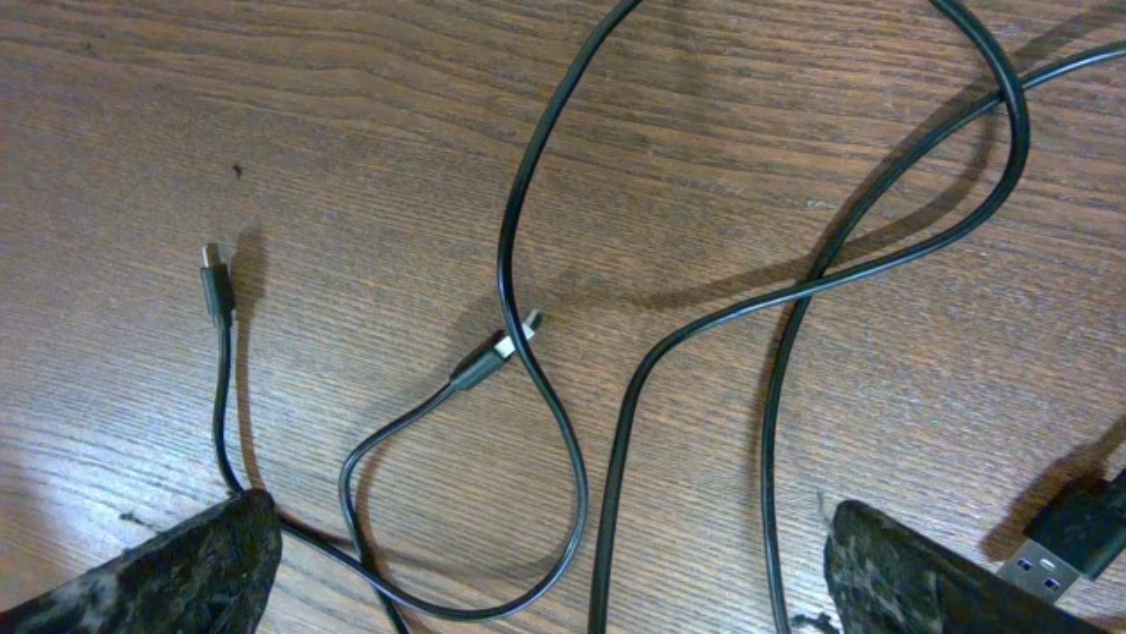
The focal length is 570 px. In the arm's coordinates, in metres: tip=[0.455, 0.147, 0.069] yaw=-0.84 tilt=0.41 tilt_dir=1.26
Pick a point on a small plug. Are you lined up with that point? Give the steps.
Small plug: pixel (213, 273)
Where the gripper would land: (613, 415)
Gap right in the picture ≈ -0.133 m
Gap up in the picture ≈ 0.041 m
Picture right, in the arm's axes = (cos(yaw), sin(yaw)) = (cos(-0.84), sin(-0.84)) = (0.667, -0.745)
Picture up, in the arm's axes = (-sin(yaw), cos(yaw)) = (0.745, 0.667)
Move = gap right · picture right + gap up · picture up = -0.133 · (0.667, -0.745) + 0.041 · (0.745, 0.667) = (-0.058, 0.126) m
Goal = tip + move = (0.455, 0.147) + (-0.058, 0.126) = (0.397, 0.273) m
Distance to move = √((-0.058)² + 0.126²) = 0.139 m
Lined up (within 0.02 m)? 0.139 ≥ 0.02, so no
